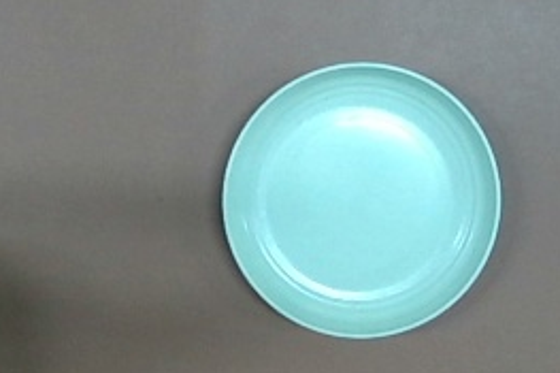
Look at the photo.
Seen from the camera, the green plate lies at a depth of 59.8 cm.
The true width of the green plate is 19.8 cm.
